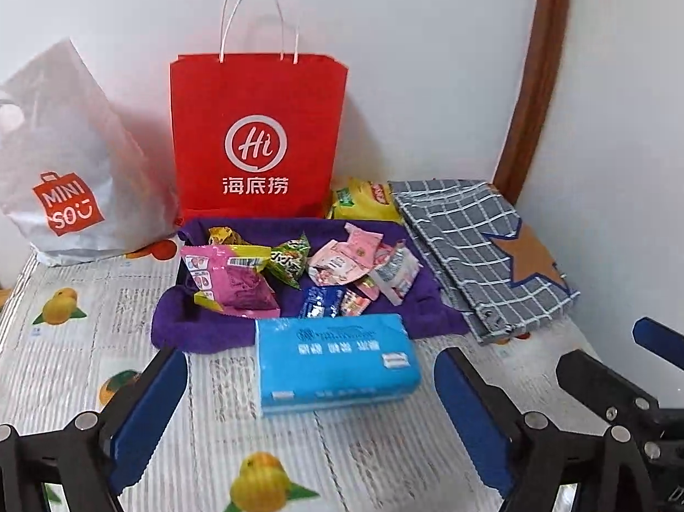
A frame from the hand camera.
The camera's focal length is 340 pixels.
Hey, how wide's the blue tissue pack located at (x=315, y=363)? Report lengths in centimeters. Something like 8.9 centimeters.
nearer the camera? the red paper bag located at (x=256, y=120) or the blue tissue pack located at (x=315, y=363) It's the blue tissue pack.
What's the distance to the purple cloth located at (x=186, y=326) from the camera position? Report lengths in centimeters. About 33.7 centimeters from the camera.
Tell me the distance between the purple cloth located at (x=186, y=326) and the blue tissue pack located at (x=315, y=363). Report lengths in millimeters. They're about 143 millimeters apart.
